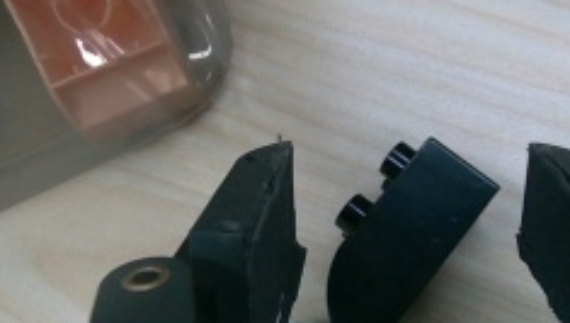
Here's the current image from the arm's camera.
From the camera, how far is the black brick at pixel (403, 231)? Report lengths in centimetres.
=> 9.0
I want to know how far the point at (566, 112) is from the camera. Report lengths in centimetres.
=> 14.1
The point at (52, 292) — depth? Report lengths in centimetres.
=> 15.6
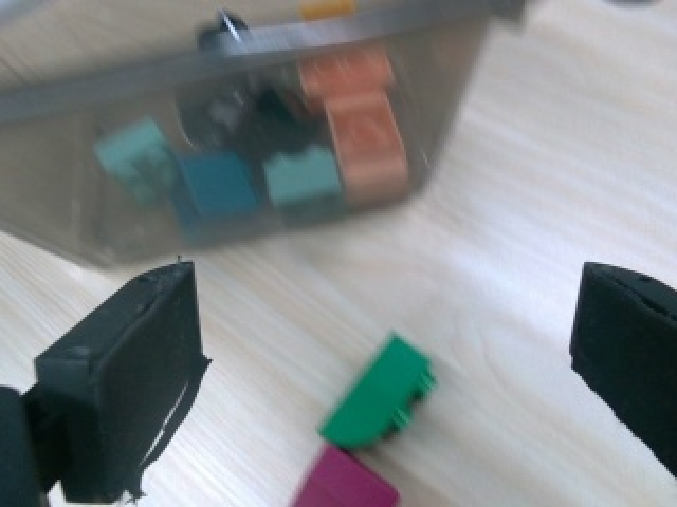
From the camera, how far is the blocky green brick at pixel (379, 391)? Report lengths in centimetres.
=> 17.2
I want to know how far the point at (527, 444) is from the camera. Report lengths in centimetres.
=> 18.9
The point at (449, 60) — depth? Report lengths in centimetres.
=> 14.9
